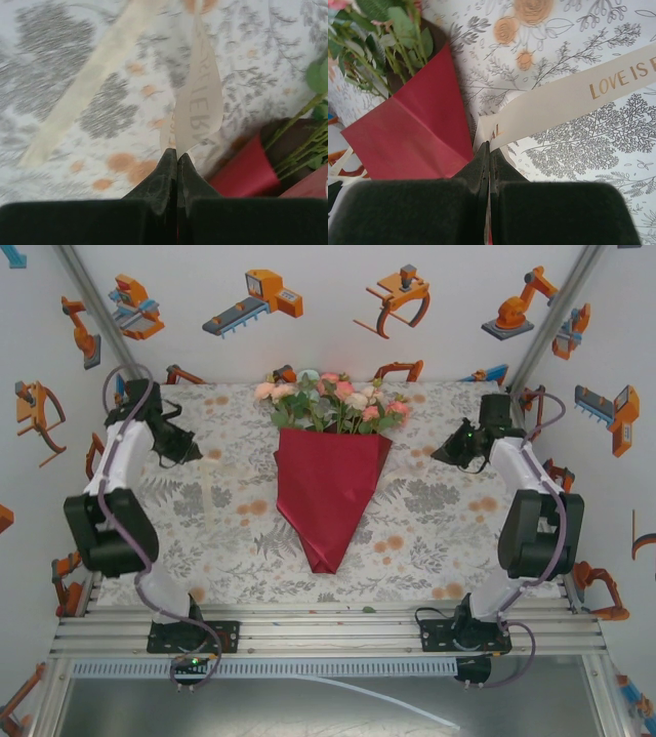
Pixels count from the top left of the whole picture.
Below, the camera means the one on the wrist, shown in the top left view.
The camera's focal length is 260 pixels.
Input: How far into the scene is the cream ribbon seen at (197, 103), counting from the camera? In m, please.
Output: roughly 0.126 m
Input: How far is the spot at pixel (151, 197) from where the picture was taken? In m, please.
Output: roughly 0.082 m
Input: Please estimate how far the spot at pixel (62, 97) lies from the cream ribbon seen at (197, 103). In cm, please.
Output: roughly 15.9 cm
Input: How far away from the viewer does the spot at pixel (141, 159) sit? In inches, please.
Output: roughly 12.6 in
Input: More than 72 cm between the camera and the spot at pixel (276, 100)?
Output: no
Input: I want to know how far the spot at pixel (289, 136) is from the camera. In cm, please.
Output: roughly 40.1 cm
